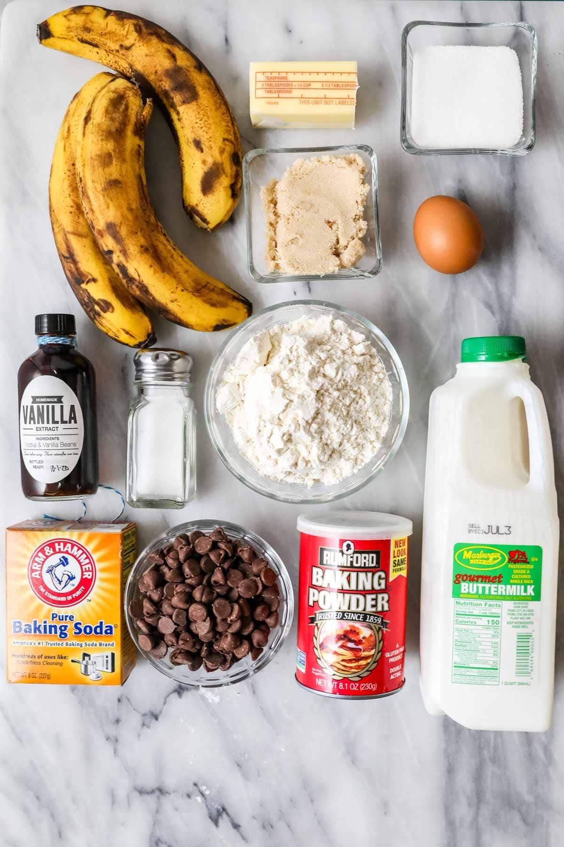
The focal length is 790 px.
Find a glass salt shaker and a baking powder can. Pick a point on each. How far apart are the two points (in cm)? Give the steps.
Glass salt shaker: pixel (160, 432), depth ≈ 50.4 cm
Baking powder can: pixel (352, 602), depth ≈ 46.4 cm
Offset across the image ≈ 15.5 cm
Depth offset = 50.4 − 46.4 = 4.0 cm
Total distance = √(offset across the image² + depth offset²) = √(15.5² + 4.0²) = 16.0 cm
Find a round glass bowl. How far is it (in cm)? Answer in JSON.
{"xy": [225, 432], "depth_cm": 50.1}
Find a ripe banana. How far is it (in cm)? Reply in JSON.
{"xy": [82, 241], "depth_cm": 48.4}
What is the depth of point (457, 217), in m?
0.48
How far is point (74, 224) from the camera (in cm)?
48.5
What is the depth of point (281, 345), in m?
0.47
